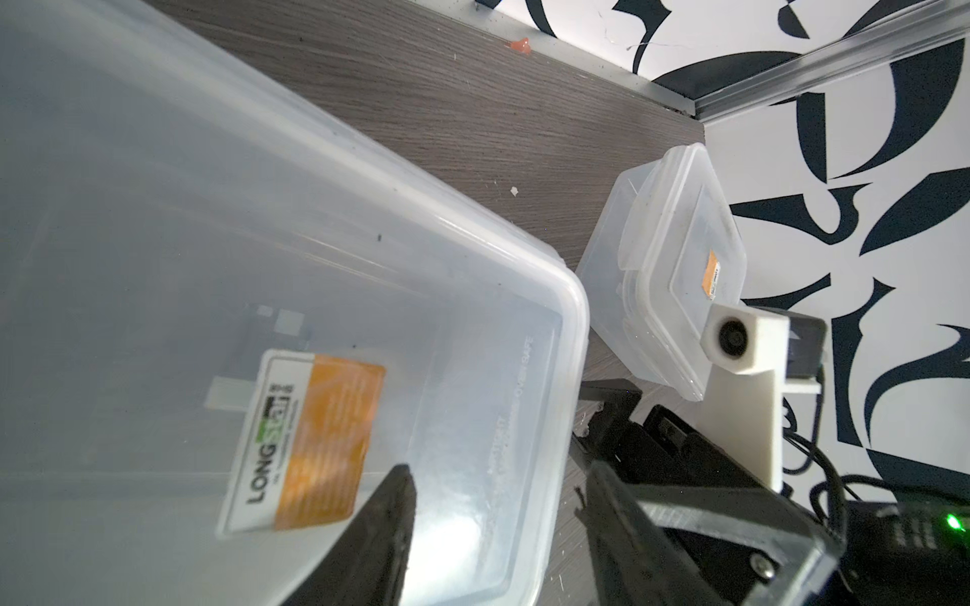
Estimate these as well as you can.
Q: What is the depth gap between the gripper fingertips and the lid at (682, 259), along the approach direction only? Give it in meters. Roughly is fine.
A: ~0.20 meters
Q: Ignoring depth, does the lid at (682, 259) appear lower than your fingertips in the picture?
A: no
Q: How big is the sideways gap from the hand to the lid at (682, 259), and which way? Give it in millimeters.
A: right by 158 millimeters
